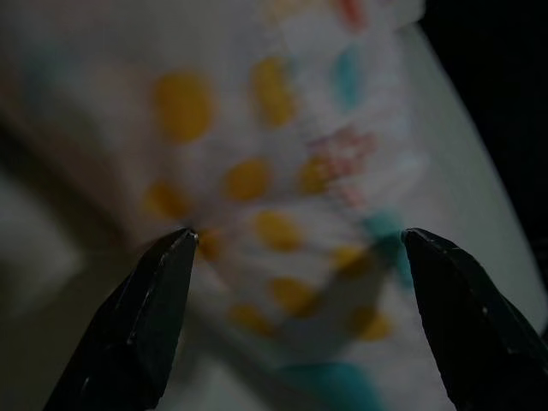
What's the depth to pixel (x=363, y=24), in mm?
112 mm

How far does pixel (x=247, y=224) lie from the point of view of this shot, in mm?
106 mm

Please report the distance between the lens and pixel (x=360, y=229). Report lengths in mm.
112 mm

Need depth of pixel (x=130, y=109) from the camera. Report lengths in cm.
8.7 cm

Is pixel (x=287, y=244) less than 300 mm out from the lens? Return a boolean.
True

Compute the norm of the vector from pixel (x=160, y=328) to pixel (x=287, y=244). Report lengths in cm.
4.4 cm

